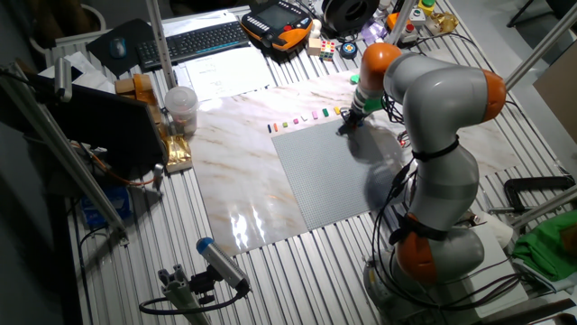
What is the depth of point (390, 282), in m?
1.169
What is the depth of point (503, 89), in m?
0.859
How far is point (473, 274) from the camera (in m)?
0.988
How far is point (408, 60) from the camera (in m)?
1.028
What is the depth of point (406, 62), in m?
1.029
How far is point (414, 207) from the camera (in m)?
0.976
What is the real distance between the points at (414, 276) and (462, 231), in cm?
16.7
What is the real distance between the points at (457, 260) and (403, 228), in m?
0.139
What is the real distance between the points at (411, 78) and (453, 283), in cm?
50.3
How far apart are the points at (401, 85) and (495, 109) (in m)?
0.235
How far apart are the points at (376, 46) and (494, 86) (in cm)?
42.6
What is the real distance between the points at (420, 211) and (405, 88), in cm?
30.6
